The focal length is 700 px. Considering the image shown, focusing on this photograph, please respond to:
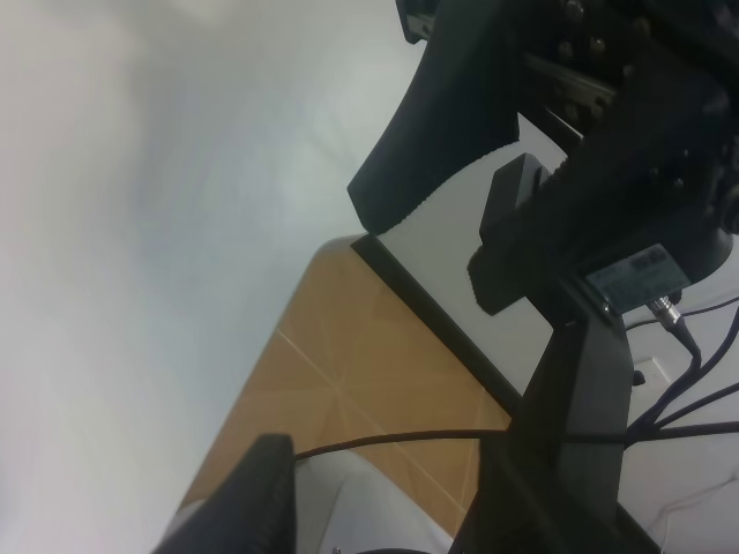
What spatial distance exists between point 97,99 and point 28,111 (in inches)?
1.17

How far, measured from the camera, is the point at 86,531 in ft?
0.69

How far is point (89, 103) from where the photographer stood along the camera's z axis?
26.8 cm

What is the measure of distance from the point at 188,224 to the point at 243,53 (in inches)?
4.32

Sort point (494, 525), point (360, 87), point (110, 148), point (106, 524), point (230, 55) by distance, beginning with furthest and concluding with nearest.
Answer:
1. point (360, 87)
2. point (230, 55)
3. point (110, 148)
4. point (106, 524)
5. point (494, 525)

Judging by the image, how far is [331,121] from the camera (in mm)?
387

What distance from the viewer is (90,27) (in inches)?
11.05

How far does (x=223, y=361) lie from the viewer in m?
0.27

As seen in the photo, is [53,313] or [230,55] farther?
[230,55]

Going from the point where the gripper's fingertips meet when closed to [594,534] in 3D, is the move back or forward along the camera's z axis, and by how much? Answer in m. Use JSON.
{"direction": "back", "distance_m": 0.037}

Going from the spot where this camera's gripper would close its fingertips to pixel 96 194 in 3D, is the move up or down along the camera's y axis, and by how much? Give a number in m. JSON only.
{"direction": "up", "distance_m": 0.062}

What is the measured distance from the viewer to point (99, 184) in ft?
0.85

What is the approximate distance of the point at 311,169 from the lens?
357 millimetres

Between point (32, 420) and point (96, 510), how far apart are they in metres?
0.03

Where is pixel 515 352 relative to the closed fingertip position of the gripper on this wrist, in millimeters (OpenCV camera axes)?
(83, 13, 308)

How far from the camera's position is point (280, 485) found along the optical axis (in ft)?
0.34

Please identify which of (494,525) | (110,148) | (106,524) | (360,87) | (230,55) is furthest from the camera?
(360,87)

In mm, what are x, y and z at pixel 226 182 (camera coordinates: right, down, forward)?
(-65, -43, 307)

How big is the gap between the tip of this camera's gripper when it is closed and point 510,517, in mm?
28

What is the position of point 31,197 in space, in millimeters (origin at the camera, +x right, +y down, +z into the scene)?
(-115, -28, 236)

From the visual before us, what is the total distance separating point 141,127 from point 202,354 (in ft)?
0.31

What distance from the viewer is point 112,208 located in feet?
0.85

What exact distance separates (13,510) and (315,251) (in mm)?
175

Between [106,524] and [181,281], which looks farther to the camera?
[181,281]

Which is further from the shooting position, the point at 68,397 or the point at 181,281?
the point at 181,281

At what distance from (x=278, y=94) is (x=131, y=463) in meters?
0.20

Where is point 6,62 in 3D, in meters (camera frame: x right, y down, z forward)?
(-0.129, -0.077, 0.247)
